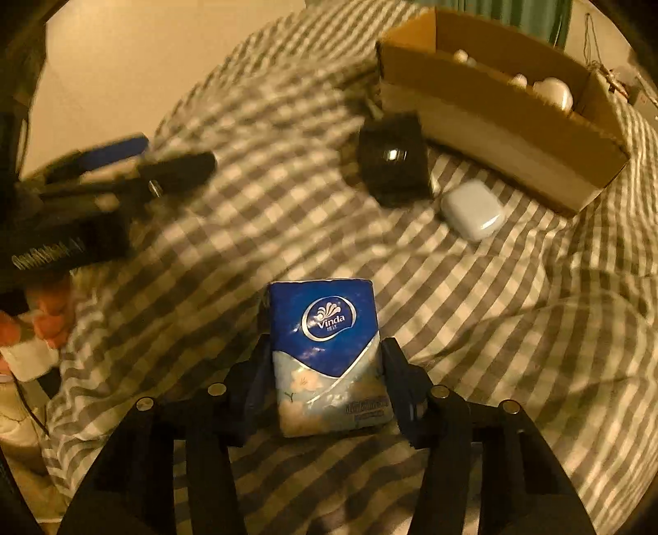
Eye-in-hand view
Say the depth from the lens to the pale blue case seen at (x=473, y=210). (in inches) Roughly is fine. 7 inches.
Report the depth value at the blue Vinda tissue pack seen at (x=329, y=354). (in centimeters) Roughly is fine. 10 centimeters.
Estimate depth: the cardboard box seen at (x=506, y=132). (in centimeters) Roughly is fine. 13 centimeters.
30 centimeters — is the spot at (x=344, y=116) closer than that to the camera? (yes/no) Yes.
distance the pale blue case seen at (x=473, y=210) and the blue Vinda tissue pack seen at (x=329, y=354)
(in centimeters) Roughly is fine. 16 centimeters.
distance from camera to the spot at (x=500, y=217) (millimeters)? 170 millimeters.
